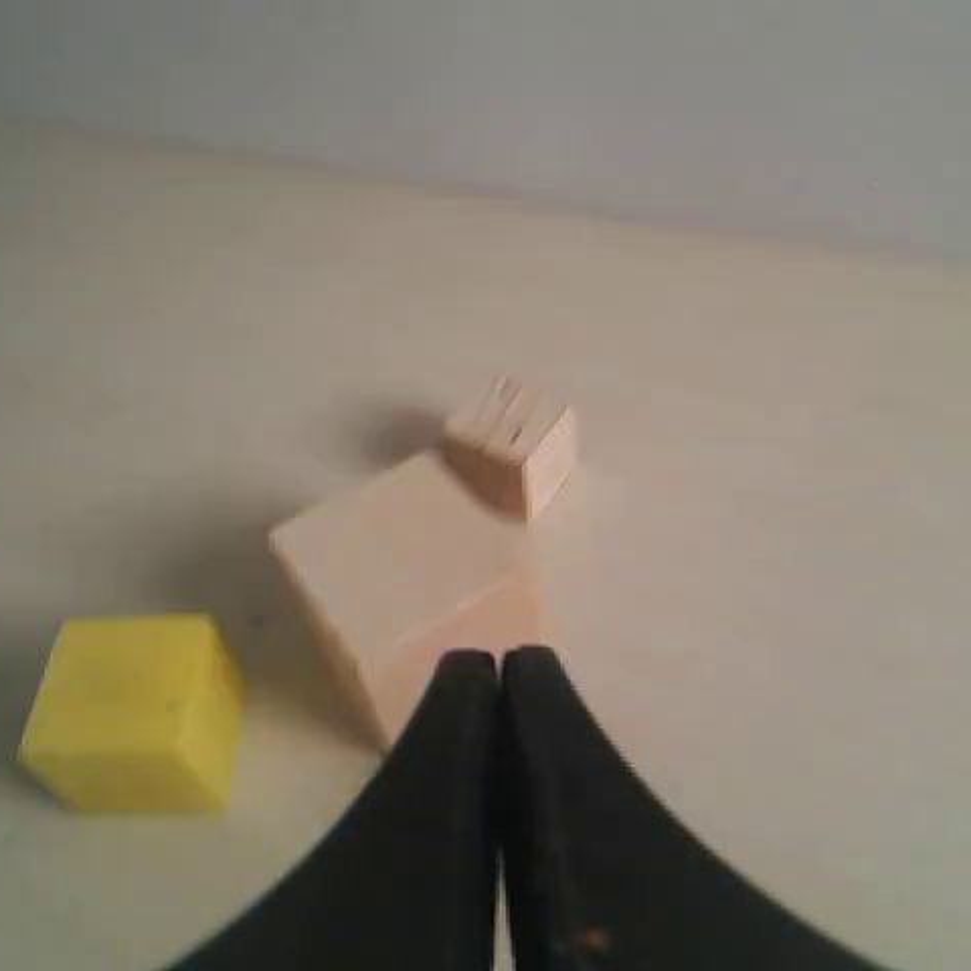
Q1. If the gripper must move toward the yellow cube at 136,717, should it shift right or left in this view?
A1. left

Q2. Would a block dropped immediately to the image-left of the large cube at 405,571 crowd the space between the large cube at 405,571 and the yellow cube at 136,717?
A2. yes

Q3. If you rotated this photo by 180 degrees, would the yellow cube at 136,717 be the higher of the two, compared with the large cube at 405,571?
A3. yes

